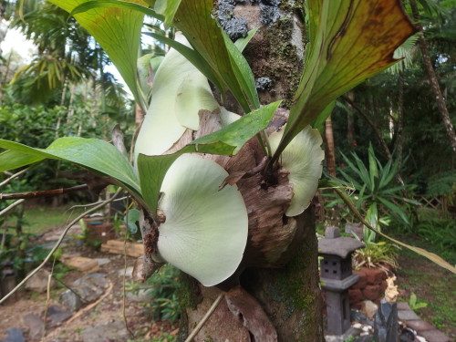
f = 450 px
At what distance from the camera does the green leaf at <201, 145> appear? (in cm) 82.2 cm.
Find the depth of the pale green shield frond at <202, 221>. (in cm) 88.4 cm.
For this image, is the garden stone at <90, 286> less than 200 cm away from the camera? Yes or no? No.
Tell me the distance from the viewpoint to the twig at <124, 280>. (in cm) 103.1 cm.
